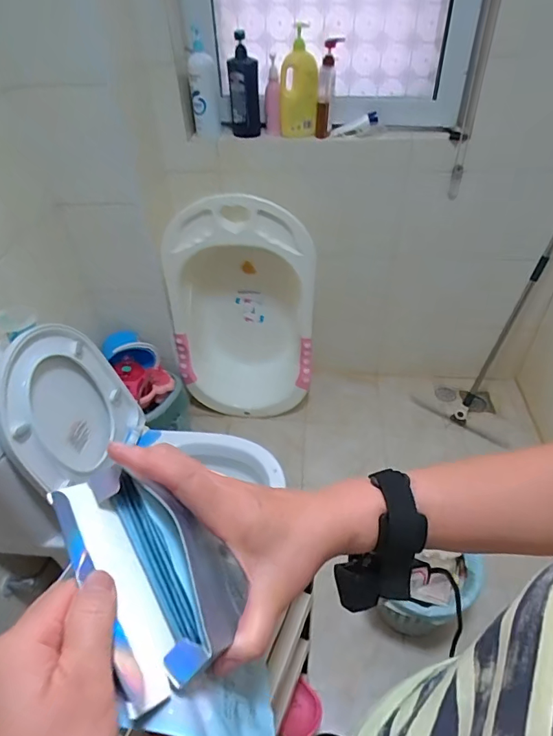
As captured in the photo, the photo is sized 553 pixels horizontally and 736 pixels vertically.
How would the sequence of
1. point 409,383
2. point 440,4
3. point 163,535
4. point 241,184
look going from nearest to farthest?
point 163,535, point 440,4, point 241,184, point 409,383

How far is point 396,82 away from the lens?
141.9 cm

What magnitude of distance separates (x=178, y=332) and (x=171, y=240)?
1.142 ft

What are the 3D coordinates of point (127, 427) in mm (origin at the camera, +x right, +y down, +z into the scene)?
(-395, 159, 1225)

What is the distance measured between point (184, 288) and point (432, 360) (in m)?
1.13

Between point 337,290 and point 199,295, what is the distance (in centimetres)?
53.2

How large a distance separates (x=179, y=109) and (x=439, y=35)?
2.639 ft

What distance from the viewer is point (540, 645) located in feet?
0.63

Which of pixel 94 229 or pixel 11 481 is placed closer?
pixel 11 481

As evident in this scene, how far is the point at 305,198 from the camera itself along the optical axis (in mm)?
1732

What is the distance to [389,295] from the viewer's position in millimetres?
1837

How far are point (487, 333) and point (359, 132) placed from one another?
42.56 inches

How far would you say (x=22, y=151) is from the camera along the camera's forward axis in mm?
1249

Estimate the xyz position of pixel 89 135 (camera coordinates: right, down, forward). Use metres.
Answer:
(-0.524, -0.651, 1.288)

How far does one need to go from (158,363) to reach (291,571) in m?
1.49

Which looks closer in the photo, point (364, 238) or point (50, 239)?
point (50, 239)

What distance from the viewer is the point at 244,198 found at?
1392mm

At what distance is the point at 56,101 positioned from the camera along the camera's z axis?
121.2 centimetres

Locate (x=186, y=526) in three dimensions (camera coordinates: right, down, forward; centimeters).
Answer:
(-5.5, 9.7, 28.1)

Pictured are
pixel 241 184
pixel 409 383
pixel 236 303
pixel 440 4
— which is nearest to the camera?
pixel 440 4

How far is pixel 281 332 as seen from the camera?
1754mm

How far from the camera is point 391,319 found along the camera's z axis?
75.79 inches

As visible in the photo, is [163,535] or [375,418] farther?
[375,418]
